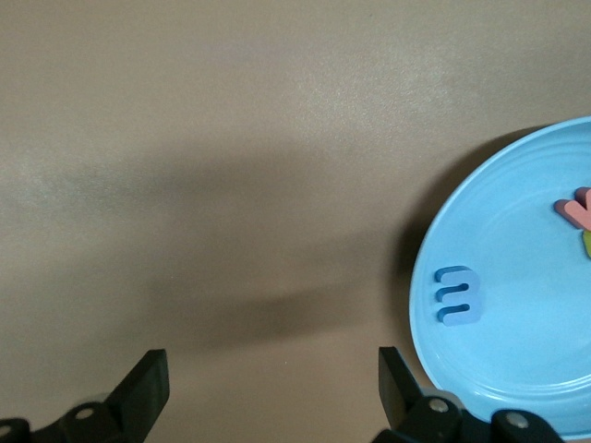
What is the distance between the camera and point (130,327) in cm? Format: JSON Answer: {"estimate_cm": 23.3}
How far back from the lens is point (490,52) in cm? Format: JSON Answer: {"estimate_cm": 19.5}
When you look at this picture and think about how far things are from the camera, which would you say is nearer, the blue plate at (516,370) or point (54,51)? Format: JSON Answer: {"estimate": "point (54,51)"}
Could you tell me how far apart the blue plate at (516,370) and point (490,52) really are in cm? Format: JSON Answer: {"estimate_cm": 19.9}
Camera-to-point (407,390) range in cm? Format: JSON Answer: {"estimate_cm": 11.5}
Which of these two is further from the camera: point (84,69), point (259,397)? Format: JSON Answer: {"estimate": "point (259,397)"}
